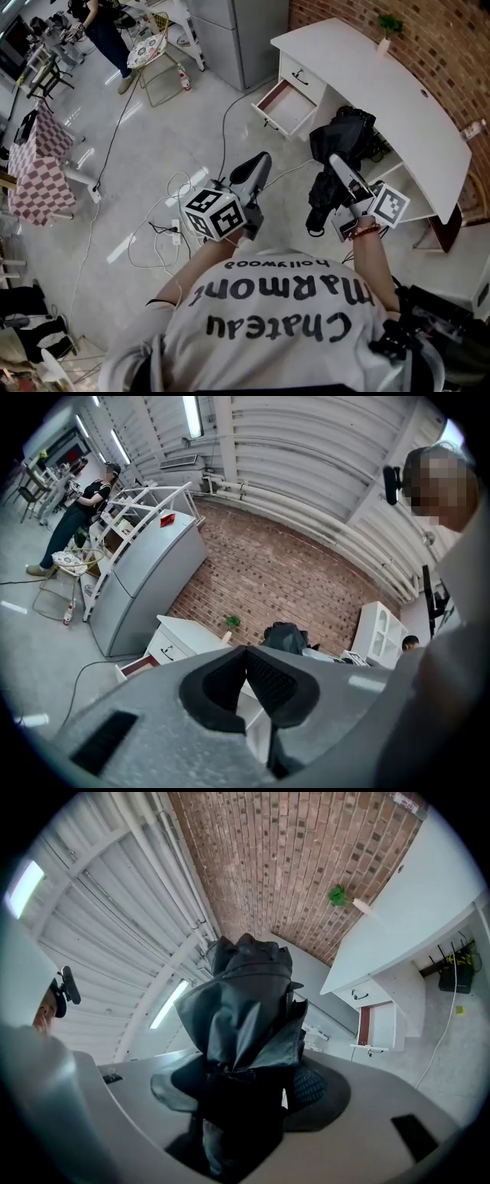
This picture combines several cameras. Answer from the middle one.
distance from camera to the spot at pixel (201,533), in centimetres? Maybe 160.2 cm.
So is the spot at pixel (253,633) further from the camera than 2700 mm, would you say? No
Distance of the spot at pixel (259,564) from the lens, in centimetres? 141.5 cm or so.
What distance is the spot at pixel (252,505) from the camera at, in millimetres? It's about 1516 mm away.
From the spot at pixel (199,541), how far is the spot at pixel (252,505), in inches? Best guess: 41.3 in.
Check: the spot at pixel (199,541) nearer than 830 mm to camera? No
